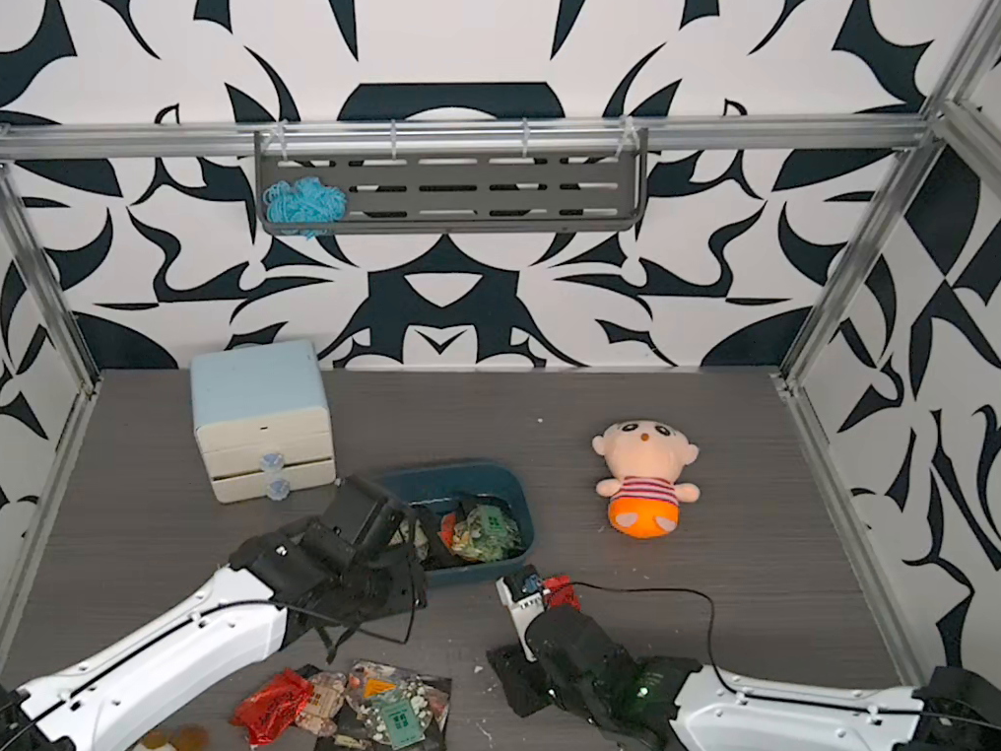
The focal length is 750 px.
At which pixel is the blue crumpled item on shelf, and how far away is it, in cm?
(305, 202), 92.0 cm
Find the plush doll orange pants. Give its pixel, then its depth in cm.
(648, 458), 102.3 cm
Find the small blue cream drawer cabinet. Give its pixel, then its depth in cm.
(259, 411), 96.7 cm
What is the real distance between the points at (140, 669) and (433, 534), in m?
0.551
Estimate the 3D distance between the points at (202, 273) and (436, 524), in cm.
51.9
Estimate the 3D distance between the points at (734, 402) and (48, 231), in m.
1.080
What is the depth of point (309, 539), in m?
0.636
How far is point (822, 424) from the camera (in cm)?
121.6
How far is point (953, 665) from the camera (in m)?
0.925
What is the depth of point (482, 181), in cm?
94.8
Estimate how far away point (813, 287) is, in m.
1.141
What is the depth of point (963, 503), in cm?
90.3
